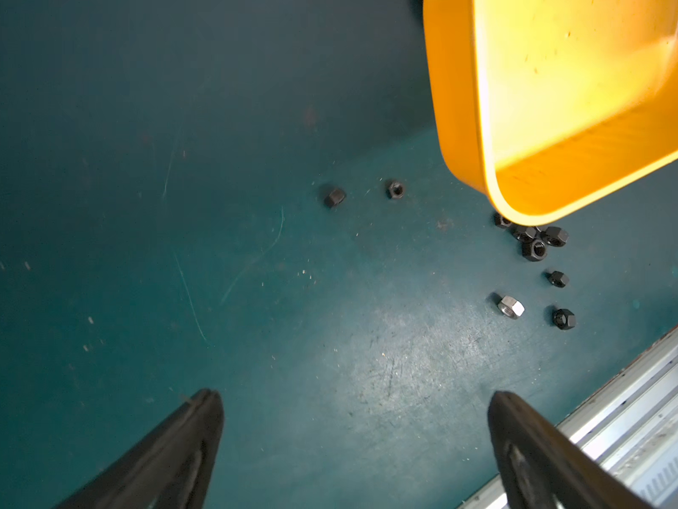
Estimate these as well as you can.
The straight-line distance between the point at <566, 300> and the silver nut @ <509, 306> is 3.9 inches.
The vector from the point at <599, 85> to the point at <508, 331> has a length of 9.4 inches.
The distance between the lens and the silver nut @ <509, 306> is 12.0 inches.
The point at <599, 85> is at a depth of 7.5 inches.
